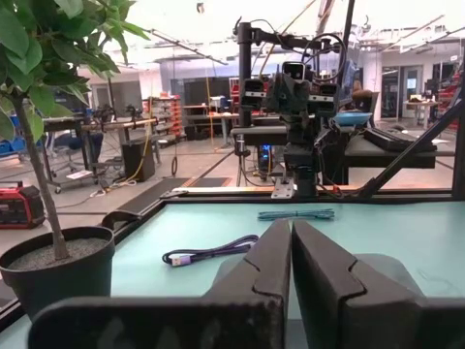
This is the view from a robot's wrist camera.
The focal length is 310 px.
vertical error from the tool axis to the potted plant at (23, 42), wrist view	73 millimeters up
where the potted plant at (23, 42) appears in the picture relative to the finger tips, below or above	above
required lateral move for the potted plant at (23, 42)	left
